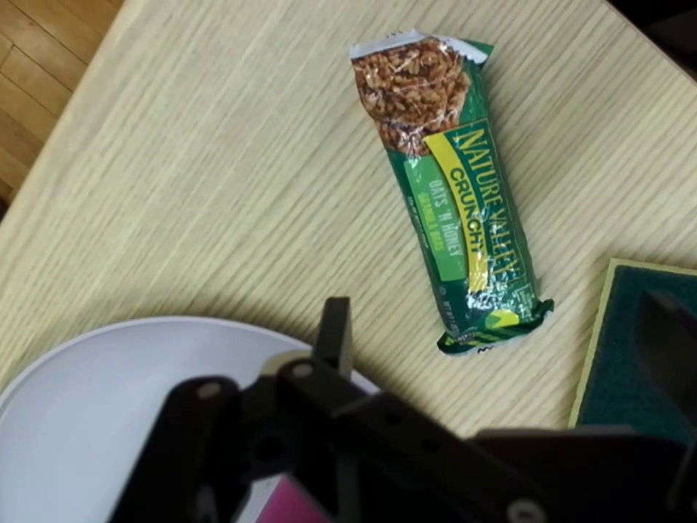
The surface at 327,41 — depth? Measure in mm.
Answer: 226
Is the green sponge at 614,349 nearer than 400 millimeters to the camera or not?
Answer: Yes.
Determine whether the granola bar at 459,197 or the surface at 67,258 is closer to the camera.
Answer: granola bar at 459,197
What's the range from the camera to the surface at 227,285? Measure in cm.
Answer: 26.3
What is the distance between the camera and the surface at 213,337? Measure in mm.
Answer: 263
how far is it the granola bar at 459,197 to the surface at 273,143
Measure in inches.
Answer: 3.5
